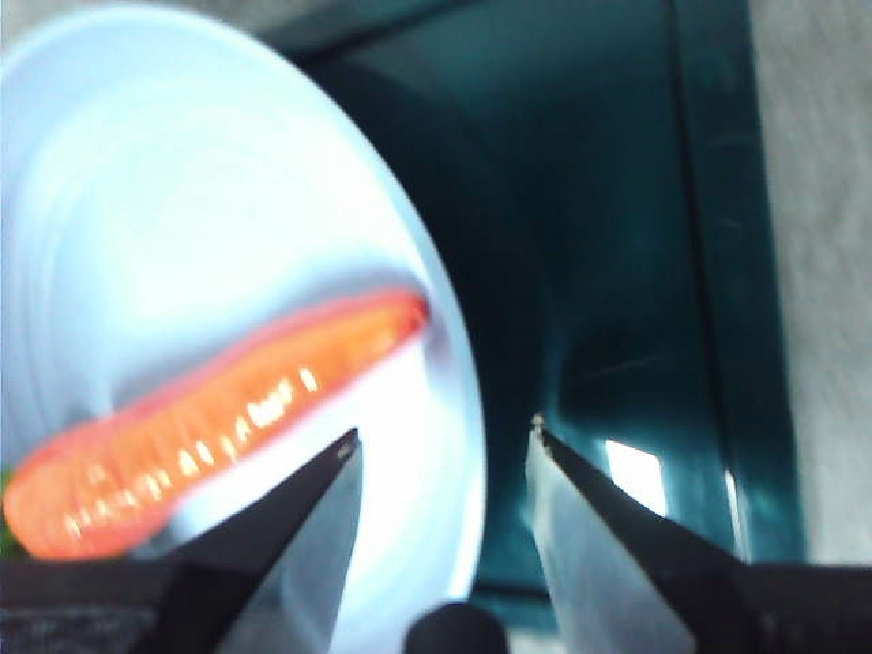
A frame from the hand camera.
the carrot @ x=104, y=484 z-depth ... 16.8 cm.
the carrot left/right of gripper ... Left.
Up or down in image to aim the fingers at the carrot ... Down.
